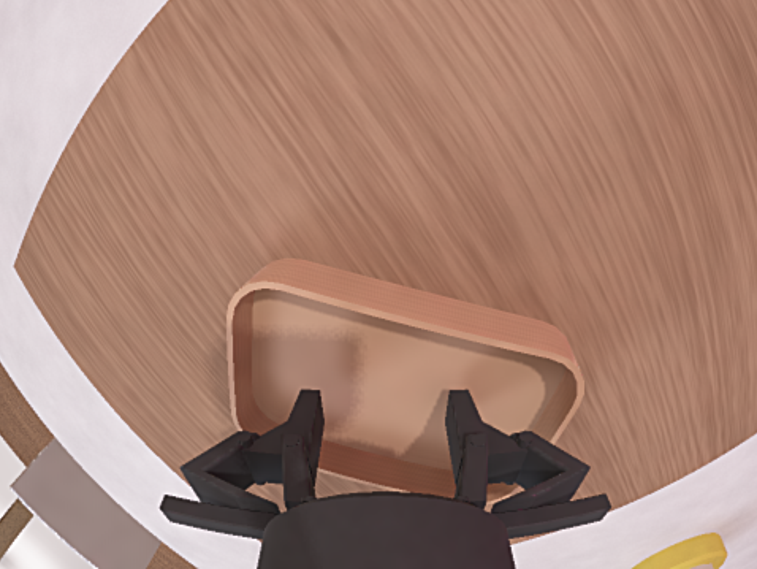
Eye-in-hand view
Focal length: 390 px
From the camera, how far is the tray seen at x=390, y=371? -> 13.7 centimetres.
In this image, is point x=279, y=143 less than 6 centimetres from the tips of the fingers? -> Nope.
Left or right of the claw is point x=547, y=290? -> Right.
